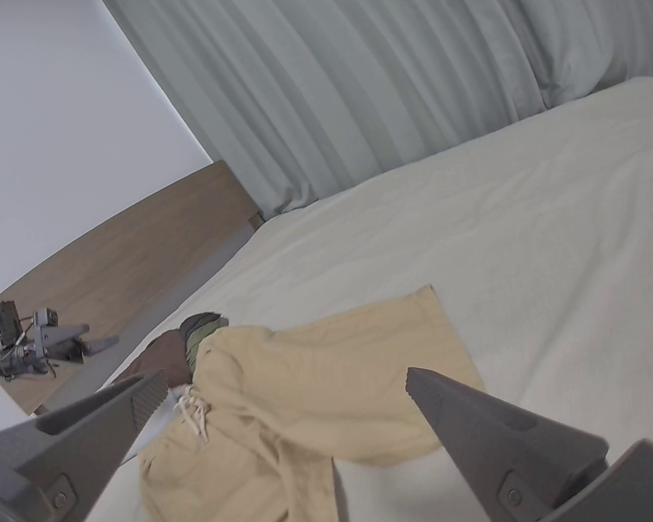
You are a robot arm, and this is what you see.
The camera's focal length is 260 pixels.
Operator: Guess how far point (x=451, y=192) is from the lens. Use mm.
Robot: 628 mm
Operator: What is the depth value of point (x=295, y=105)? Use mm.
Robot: 1096 mm
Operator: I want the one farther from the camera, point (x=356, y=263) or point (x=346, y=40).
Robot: point (x=346, y=40)
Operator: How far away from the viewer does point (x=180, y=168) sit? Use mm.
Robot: 1224 mm
